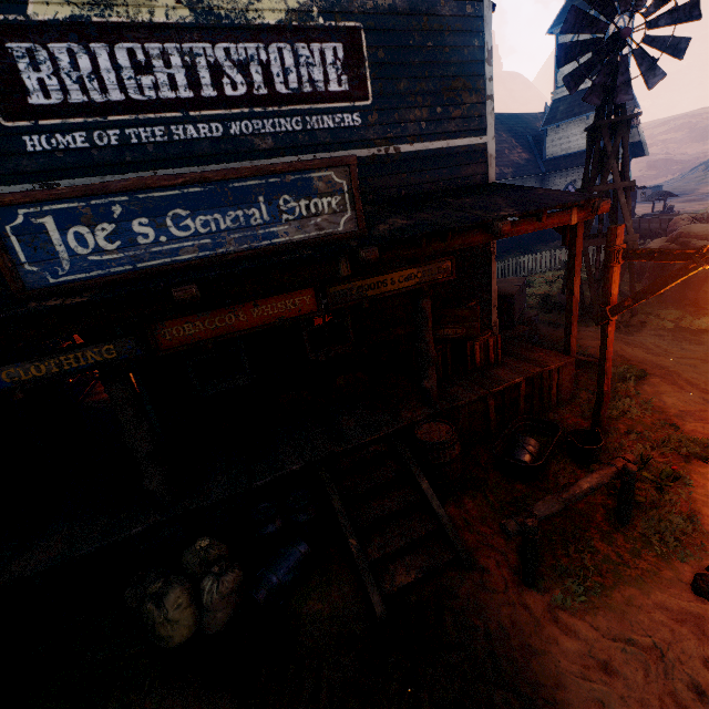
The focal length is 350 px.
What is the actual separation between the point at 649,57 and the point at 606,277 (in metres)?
7.49

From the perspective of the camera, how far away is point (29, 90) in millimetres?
4289

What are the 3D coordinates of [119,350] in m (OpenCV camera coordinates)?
(-2.44, -0.04, 3.68)

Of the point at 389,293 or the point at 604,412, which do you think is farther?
the point at 604,412

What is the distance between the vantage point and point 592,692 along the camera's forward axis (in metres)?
3.01

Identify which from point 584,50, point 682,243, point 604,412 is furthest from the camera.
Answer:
point 682,243

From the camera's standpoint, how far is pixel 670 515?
4.34m

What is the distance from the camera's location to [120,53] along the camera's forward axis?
4.52 meters

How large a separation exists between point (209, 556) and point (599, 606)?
432 centimetres

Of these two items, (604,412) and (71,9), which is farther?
(604,412)

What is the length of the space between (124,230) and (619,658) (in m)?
6.04

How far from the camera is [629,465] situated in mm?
4070

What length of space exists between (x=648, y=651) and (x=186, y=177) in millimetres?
6184

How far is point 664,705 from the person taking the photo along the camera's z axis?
9.40ft

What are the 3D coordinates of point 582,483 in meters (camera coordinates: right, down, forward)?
(2.55, 1.44, 3.97)

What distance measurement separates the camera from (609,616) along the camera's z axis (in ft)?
11.6

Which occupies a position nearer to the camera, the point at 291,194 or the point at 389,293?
the point at 291,194

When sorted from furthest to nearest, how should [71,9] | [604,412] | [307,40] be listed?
[604,412]
[307,40]
[71,9]

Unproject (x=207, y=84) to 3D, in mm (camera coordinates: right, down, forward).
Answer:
(-2051, -3769, 4953)

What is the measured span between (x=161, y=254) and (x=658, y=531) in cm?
641

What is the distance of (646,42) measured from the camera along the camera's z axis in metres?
8.21

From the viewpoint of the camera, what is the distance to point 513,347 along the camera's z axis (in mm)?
7453

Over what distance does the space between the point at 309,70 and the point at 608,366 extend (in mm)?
6439
